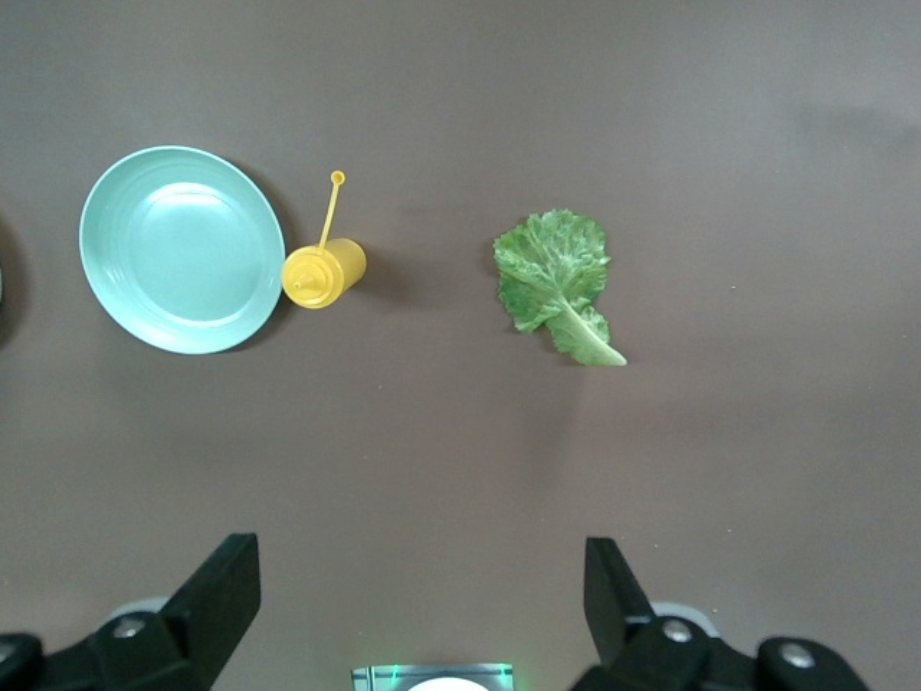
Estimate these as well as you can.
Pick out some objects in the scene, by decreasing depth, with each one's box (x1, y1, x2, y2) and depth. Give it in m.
turquoise plate: [79, 147, 285, 354], 0.552 m
green lettuce leaf: [494, 210, 626, 366], 0.546 m
yellow cup with straw: [282, 171, 367, 310], 0.413 m

